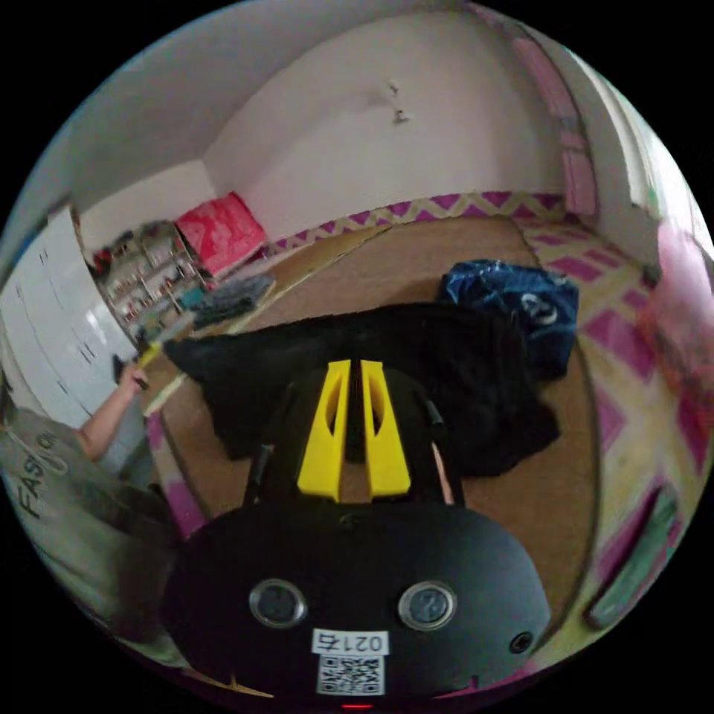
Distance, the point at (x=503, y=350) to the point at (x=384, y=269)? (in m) roughly 0.653 metres
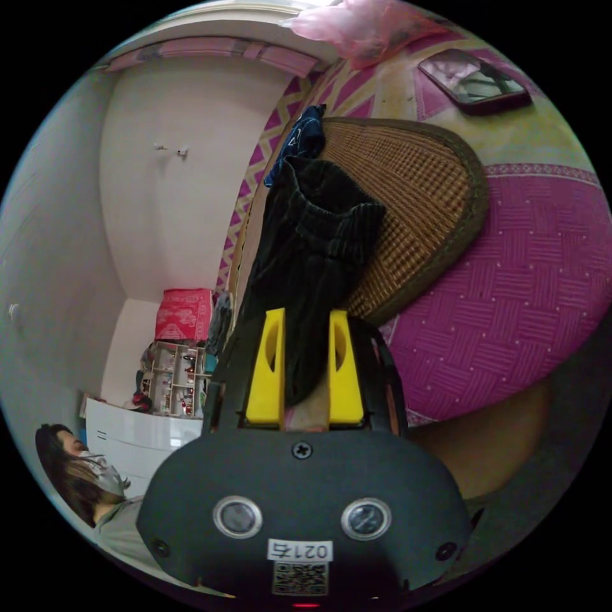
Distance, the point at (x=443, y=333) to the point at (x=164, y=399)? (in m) roughly 4.035 metres
